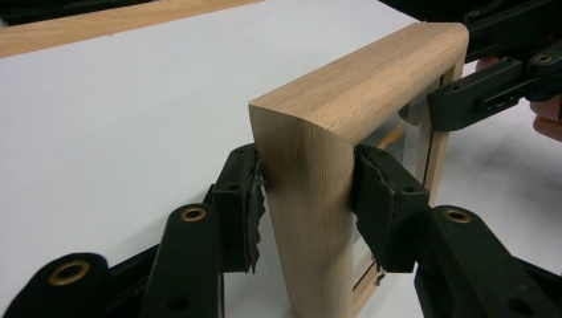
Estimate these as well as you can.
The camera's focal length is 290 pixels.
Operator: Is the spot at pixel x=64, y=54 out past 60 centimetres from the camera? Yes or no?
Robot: no
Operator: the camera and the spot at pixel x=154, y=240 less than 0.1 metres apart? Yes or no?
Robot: no
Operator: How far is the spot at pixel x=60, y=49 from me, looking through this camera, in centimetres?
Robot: I'd estimate 26.9 centimetres.
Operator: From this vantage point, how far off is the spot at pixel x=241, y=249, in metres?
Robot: I'd estimate 0.074 metres.
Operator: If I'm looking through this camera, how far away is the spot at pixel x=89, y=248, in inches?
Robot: Its depth is about 6.3 inches.
